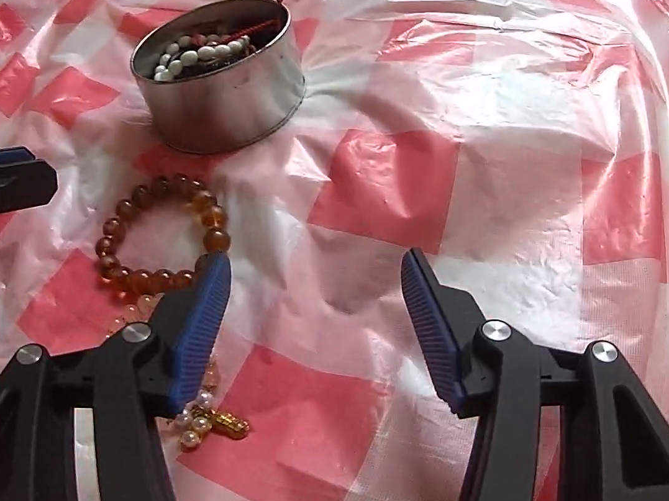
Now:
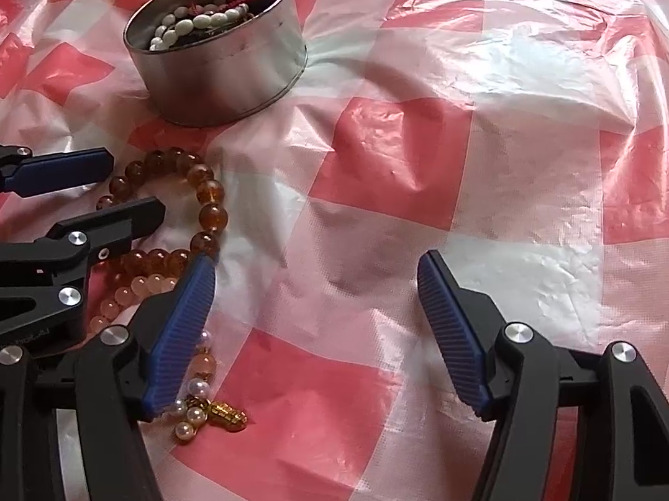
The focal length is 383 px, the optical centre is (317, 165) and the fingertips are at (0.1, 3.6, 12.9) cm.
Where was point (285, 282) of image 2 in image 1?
[285, 302]
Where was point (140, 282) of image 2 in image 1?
[146, 300]
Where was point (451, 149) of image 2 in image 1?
[440, 179]
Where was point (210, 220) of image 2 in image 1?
[214, 243]
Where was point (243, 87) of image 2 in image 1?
[245, 117]
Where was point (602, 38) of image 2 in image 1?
[588, 69]
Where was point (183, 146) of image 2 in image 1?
[187, 172]
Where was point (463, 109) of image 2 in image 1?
[452, 141]
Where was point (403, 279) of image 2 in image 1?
[394, 298]
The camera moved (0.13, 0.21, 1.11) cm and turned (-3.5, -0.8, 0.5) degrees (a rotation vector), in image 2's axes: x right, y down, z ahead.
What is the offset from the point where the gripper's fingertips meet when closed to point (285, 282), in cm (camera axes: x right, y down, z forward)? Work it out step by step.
Match in image 1: (285, 302)
Lens distortion: small
Without the rotation = (285, 302) rotated by (3.5, 0.8, -0.5) degrees = (292, 276)
Shift in x = 292 - 285 = 7 px, too small to triangulate
Depth ≈ 12.8 cm
Right of the camera ≈ -1.1 cm
Down from the camera ≈ 4.1 cm
Offset = (right, down, depth) - fingertips = (-1.1, 4.1, 12.8) - (0.1, 3.6, 12.9) = (-1.2, 0.5, -0.1) cm
If I closed now, would that point be between the fingertips? yes
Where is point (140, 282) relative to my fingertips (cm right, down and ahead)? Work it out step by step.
Match in image 1: (146, 300)
Lens distortion: noticeable, but triangulation still works here
Without the rotation = (146, 300) rotated by (3.5, 0.8, -0.5) degrees = (157, 275)
Shift in x = 157 - 140 = 17 px
Pixels from centre = 157 - 317 = -160 px
Depth = (focal length × move right - pixels from centre × move ahead) / shift = (383 × 0.13 - (-160) × 1.11) / 17 = (49.79 - (-177.6)) / 17 = 227.39 / 17 = 13.4 cm
Right of the camera ≈ -6.9 cm
Down from the camera ≈ 4.6 cm
Offset = (right, down, depth) - fingertips = (-6.9, 4.6, 13.4) - (0.1, 3.6, 12.9) = (-7.0, 1.0, 0.5) cm
If I closed now, would that point be between the fingertips? no
